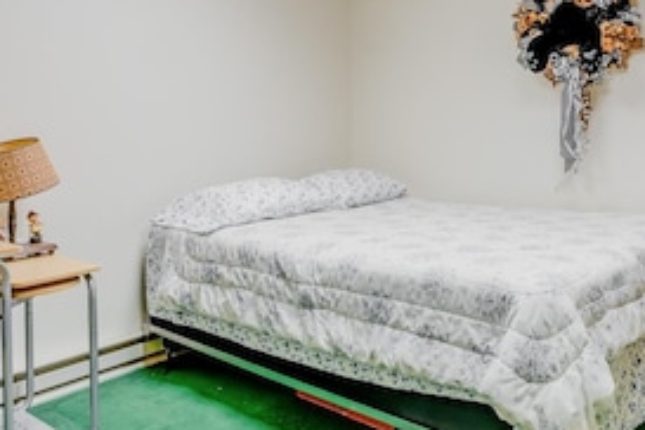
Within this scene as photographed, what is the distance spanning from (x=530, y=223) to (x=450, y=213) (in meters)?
0.48

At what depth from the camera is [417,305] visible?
6.70ft

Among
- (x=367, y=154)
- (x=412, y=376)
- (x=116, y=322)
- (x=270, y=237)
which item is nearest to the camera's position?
(x=412, y=376)

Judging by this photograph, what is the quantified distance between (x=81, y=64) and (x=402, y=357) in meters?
1.90

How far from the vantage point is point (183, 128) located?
3.32 meters

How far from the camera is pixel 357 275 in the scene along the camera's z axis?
7.31ft

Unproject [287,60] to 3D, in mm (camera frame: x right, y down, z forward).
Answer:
(-185, -925, 3802)

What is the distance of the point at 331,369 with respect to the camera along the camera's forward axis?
2333mm

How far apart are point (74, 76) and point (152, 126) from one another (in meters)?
0.42

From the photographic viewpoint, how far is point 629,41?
286cm

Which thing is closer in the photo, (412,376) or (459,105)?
(412,376)

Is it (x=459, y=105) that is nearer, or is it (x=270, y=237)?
(x=270, y=237)

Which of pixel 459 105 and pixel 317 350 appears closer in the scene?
pixel 317 350

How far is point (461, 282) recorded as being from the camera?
1945 millimetres

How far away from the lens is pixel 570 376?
1.70m

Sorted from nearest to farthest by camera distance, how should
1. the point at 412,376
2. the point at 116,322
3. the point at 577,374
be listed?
the point at 577,374, the point at 412,376, the point at 116,322

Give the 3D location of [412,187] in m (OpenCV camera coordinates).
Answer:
(0.58, -0.18, 3.99)

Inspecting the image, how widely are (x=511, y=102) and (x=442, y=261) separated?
1.63 meters

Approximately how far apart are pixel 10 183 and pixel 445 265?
1567mm

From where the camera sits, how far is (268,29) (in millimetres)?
3665

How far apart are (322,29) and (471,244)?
2120 millimetres

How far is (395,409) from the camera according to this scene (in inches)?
84.7

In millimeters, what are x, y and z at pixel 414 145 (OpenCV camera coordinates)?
(595, -441, 3941)
